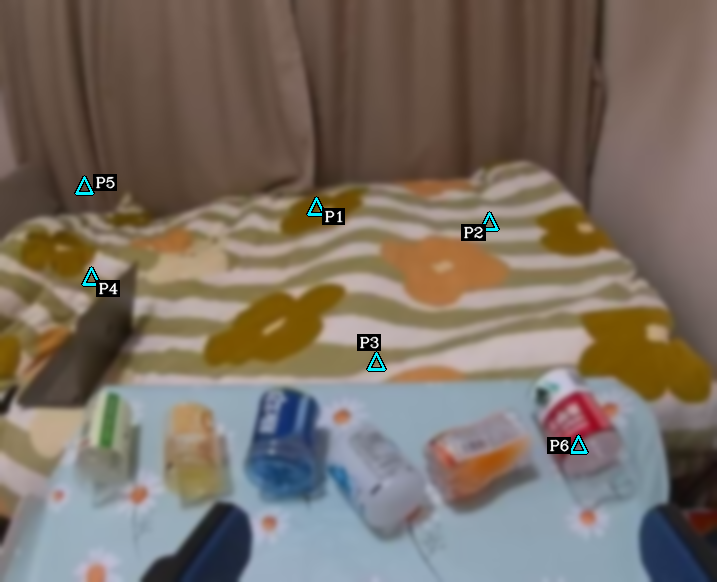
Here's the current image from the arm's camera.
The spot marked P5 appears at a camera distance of 158cm.
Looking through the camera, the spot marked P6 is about 34cm away.
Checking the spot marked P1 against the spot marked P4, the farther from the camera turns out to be the spot marked P1.
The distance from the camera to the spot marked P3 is 77cm.
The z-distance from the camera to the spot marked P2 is 122cm.
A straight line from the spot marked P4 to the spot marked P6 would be 124cm long.
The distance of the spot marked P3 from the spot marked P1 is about 77cm.
